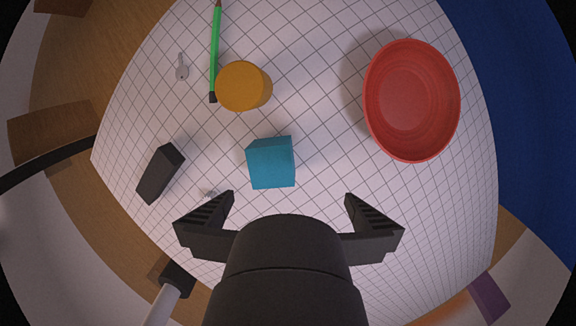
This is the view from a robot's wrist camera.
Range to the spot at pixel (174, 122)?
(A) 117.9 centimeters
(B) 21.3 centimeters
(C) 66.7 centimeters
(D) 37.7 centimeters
B
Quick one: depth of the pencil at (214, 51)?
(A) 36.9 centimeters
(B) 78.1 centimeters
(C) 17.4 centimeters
C
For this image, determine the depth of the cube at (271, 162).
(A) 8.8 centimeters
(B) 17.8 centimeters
B
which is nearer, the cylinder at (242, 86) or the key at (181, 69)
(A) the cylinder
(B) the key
A
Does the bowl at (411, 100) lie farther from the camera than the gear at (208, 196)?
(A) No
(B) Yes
A
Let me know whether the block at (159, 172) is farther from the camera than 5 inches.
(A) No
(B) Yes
B
